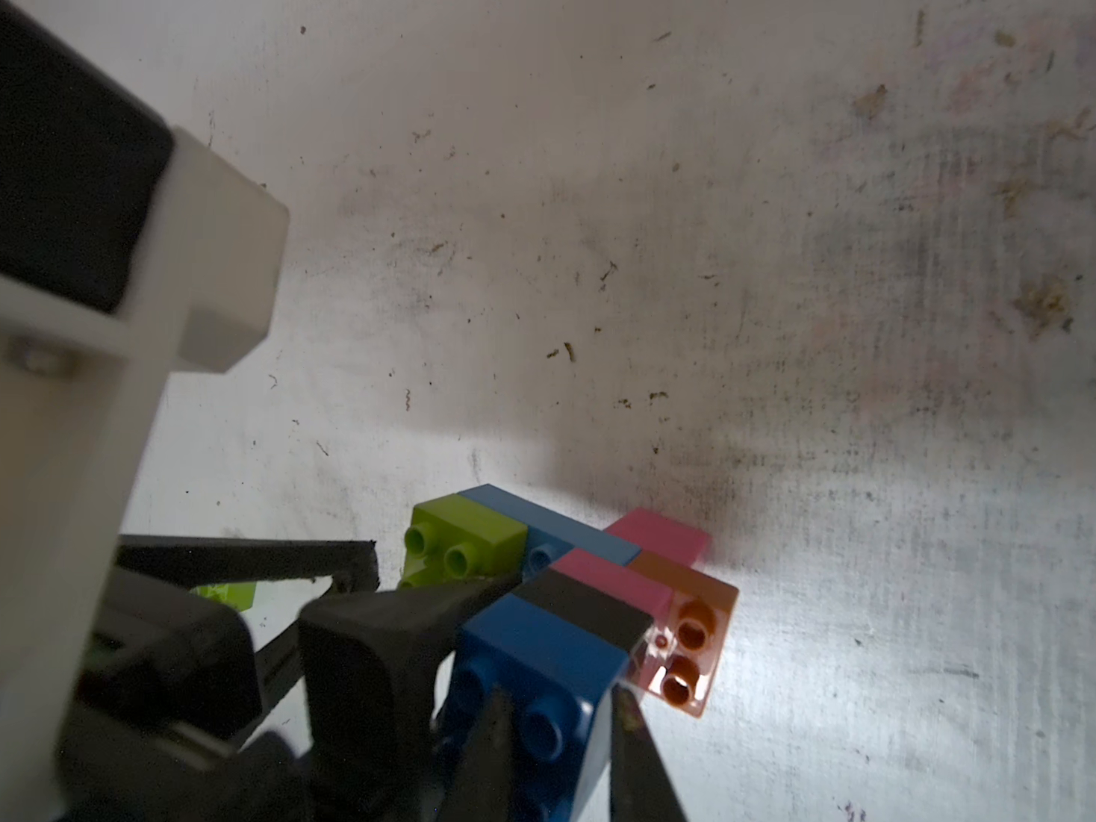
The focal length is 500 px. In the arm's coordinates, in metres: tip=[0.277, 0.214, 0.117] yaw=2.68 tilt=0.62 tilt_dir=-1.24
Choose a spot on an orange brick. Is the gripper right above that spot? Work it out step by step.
Orange brick: pixel (687, 637)
Going straight down, the gripper lands at: (565, 723)
Offset right in the image ≈ 0.008 m
Offset up in the image ≈ -0.006 m (measured parallel to the ground, though from here the point appears above the landing spot)
Image right, in the arm's axes = (cos(yaw), sin(yaw)) = (cos(2.68), sin(2.68)) = (-0.895, 0.445)
Image up, in the arm's axes = (-sin(yaw), cos(yaw)) = (-0.445, -0.895)
Move = offset right × image right + offset up × image up = 0.008 × (-0.895, 0.445) + (-0.006) × (-0.445, -0.895) = (-0.004, 0.009) m
Target = tip + move = (0.277, 0.214) + (-0.004, 0.009) = (0.273, 0.223) m
Distance to move = √((-0.004)² + 0.009²) = 0.010 m
Lined up (within 0.02 m)? 0.010 < 0.02, so yes
